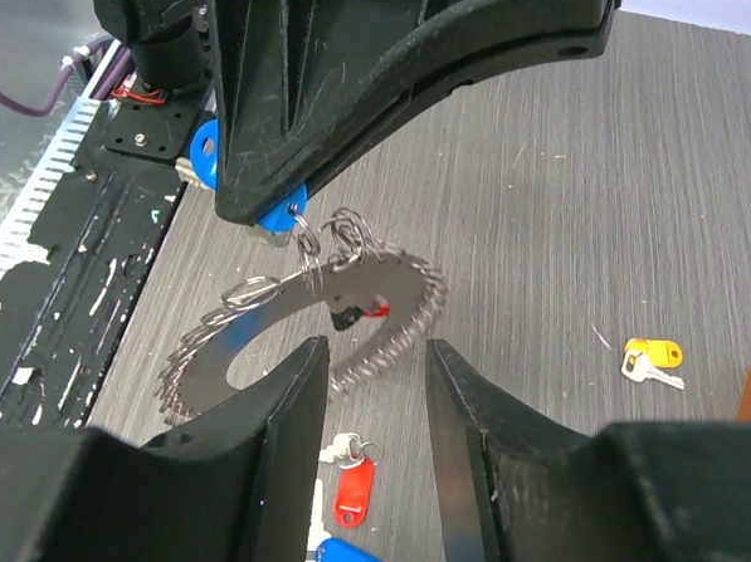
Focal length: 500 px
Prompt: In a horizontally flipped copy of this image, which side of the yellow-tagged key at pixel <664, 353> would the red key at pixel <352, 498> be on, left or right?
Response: Right.

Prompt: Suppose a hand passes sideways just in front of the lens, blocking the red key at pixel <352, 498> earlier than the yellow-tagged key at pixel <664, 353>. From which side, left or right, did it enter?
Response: Left.

